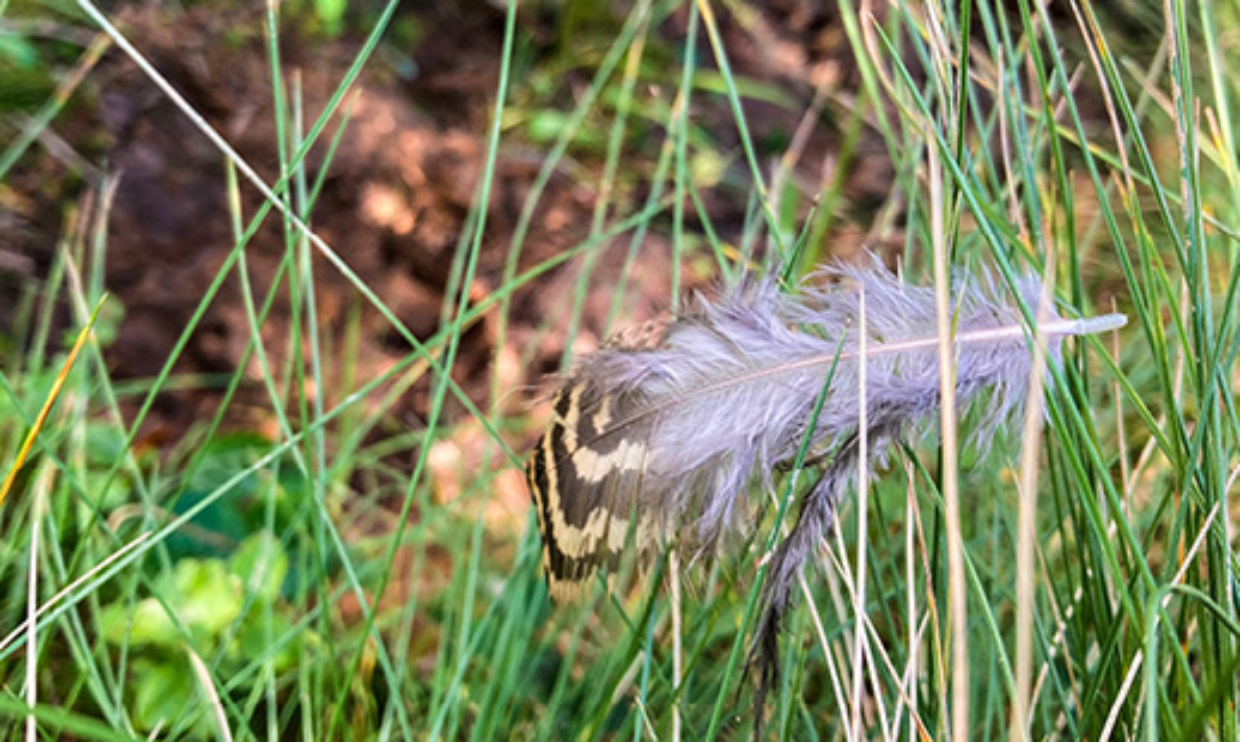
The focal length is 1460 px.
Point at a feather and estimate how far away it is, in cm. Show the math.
Position in the image: (757, 415)
Edge pixels: (537, 506), (1116, 314)
Apparent span = √((1116 - 537)² + (506 - 314)²) = 610 px
Actual span ≈ 6.2 cm
Distance = focal length · actual span / apparent span = 1460 · 6.2 / 610 = 14.8 cm
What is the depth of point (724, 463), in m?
0.15
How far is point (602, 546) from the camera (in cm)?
15.2
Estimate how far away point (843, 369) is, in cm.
14.6
